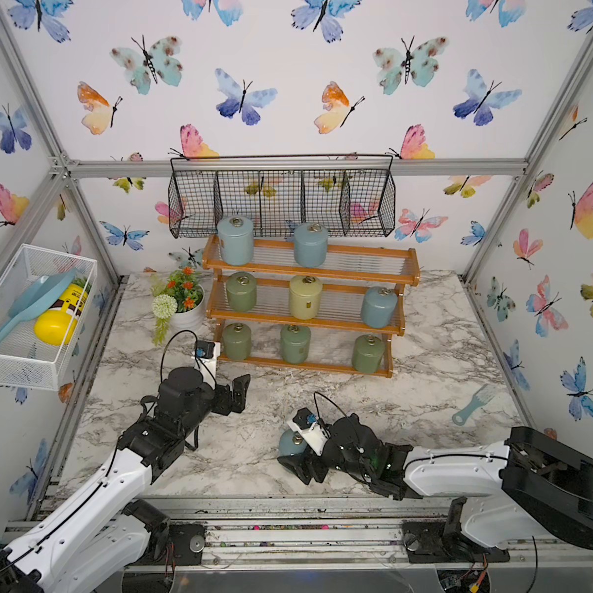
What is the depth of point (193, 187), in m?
0.974
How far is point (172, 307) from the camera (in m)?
0.966
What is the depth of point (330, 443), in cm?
73.8
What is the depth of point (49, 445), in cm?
92.8
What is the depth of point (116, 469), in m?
0.525
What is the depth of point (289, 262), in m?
0.874
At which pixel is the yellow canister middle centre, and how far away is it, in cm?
(305, 290), 88.1 cm
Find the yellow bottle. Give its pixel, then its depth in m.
(57, 325), 0.708 m
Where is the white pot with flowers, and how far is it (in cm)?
(180, 308), 101.1 cm
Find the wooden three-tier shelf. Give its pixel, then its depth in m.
(342, 315), 0.969 m
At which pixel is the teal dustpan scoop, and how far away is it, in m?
(37, 298), 0.687 m
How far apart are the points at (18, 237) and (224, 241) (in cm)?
41.9
